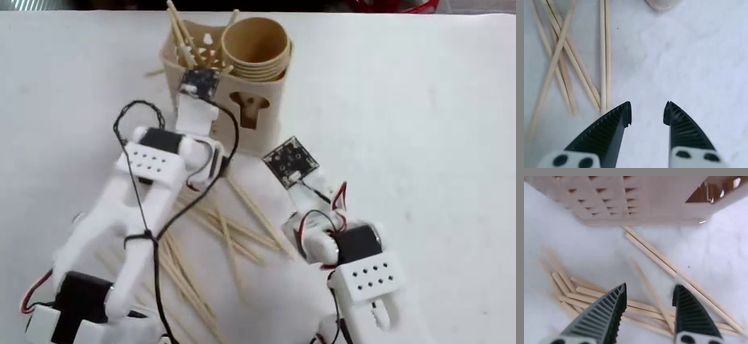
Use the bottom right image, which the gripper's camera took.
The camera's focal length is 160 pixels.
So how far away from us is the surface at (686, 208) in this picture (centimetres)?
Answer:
13.1cm
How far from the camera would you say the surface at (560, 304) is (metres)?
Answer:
0.180m
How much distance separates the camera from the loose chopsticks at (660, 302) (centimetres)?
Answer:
17.9cm
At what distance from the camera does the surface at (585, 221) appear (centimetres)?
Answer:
17.4cm
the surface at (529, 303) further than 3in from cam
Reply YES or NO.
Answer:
YES
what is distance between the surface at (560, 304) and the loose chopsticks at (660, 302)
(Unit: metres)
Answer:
0.114m
